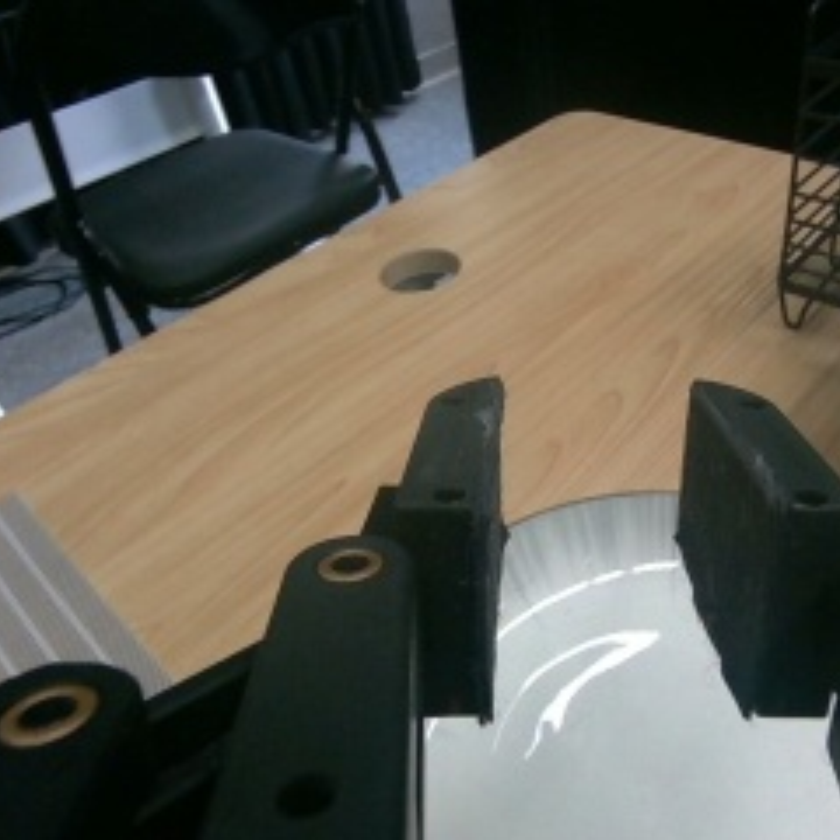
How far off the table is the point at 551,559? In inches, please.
1.2 in

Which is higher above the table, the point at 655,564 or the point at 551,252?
the point at 655,564

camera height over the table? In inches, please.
9.2 in

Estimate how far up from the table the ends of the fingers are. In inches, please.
6.0 in

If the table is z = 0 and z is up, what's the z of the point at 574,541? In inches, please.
1.3 in

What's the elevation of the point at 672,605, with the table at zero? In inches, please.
0.6 in

